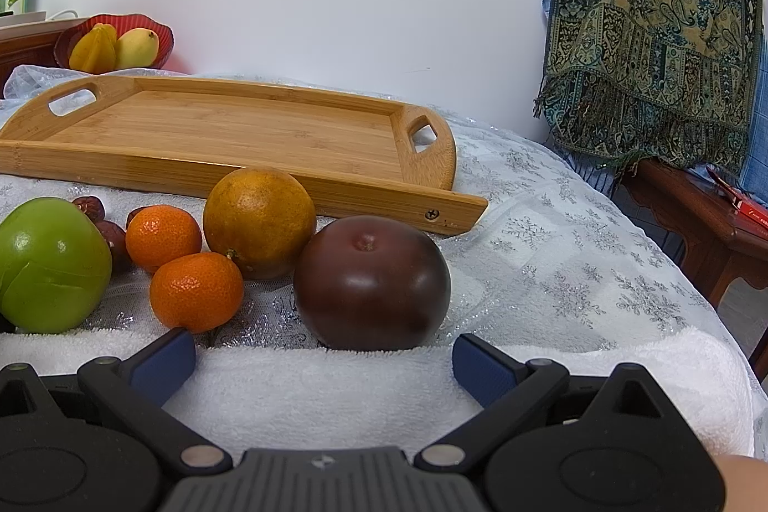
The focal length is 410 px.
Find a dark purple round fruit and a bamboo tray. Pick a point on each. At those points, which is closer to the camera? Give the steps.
Dark purple round fruit: at (371, 281), depth ≈ 15.1 cm
Bamboo tray: at (149, 134), depth ≈ 31.8 cm
Comparison: 15.1 < 31.8
Closer to the camera: dark purple round fruit
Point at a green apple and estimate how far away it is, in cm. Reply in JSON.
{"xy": [47, 258], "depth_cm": 12.9}
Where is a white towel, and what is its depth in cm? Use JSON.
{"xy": [245, 398], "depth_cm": 12.6}
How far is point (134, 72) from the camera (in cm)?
51.2
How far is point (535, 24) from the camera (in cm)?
65.2
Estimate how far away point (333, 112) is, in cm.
42.9
